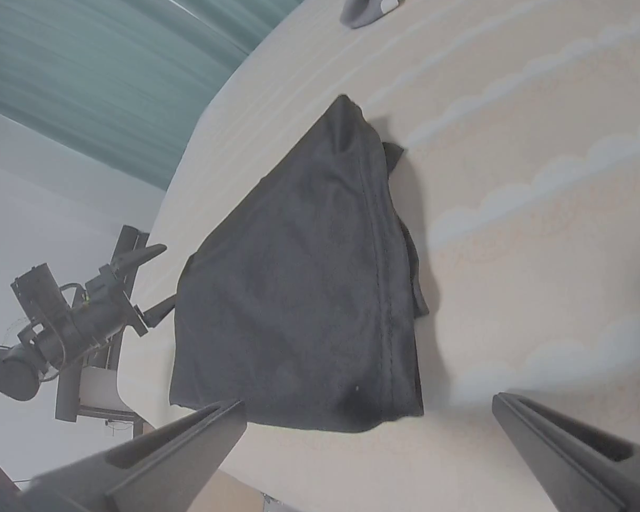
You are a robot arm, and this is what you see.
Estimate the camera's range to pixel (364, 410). 0.112 metres
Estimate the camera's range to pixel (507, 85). 0.122 metres
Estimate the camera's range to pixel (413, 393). 0.101 metres
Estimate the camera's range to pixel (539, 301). 0.082 metres
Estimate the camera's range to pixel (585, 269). 0.072 metres
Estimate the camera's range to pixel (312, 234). 0.170 metres
